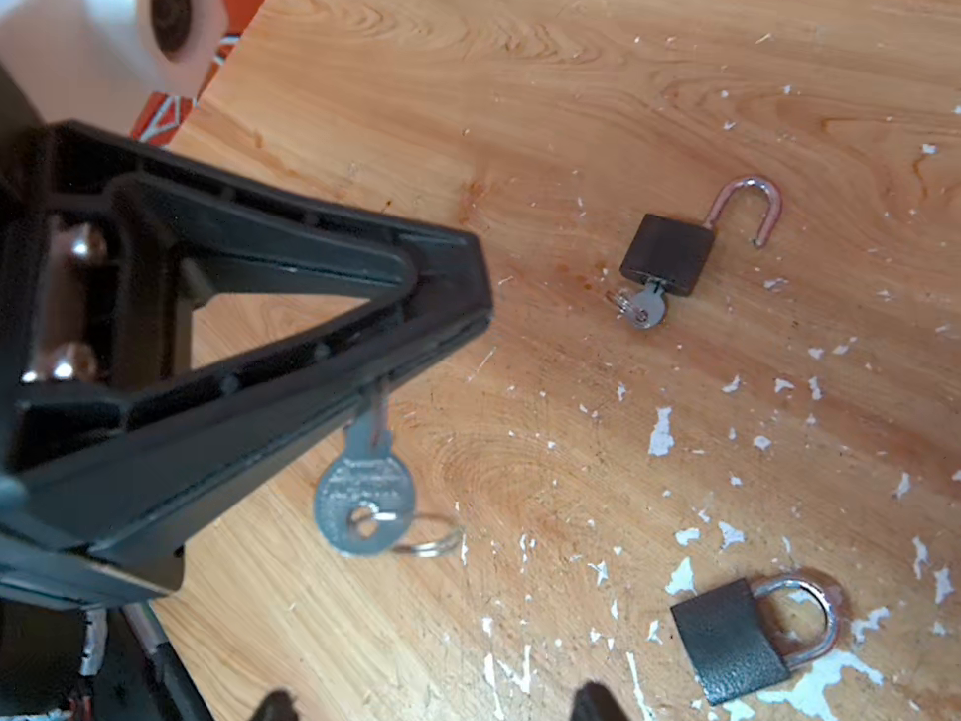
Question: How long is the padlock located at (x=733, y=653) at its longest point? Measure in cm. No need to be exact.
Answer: About 5cm

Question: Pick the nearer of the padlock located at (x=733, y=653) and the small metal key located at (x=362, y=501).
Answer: The small metal key

